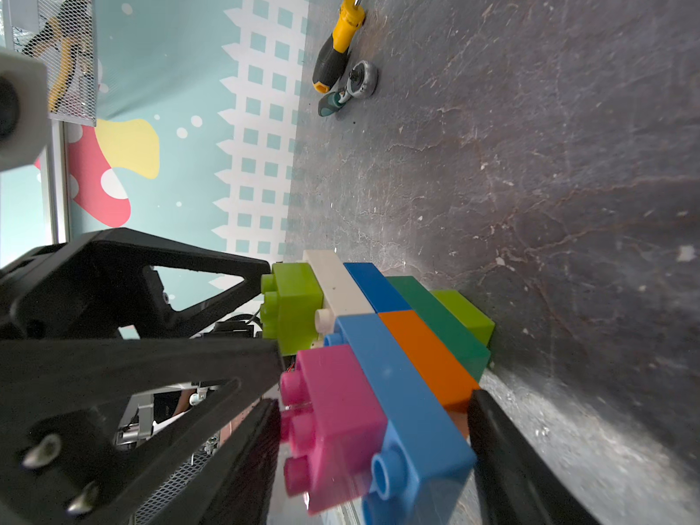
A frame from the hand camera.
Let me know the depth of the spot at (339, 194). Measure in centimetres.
~36.0 centimetres
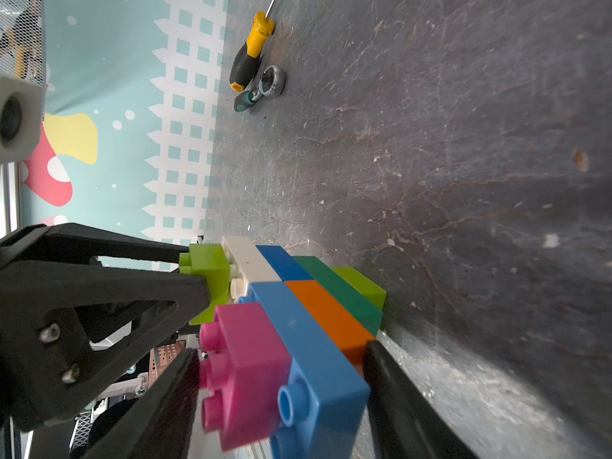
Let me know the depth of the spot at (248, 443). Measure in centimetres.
~8.6 centimetres
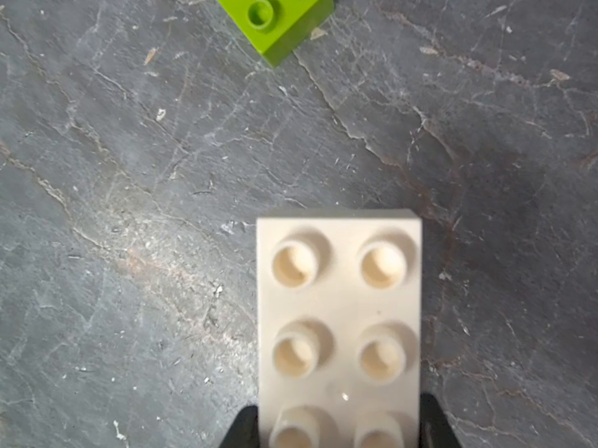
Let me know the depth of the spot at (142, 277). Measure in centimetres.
~17.2 centimetres
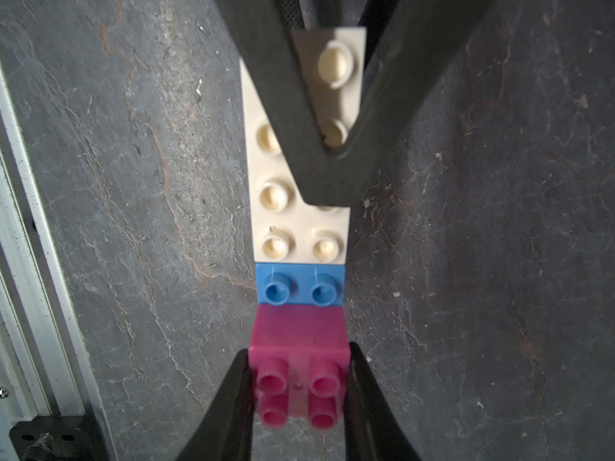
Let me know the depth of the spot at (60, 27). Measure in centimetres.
~13.3 centimetres
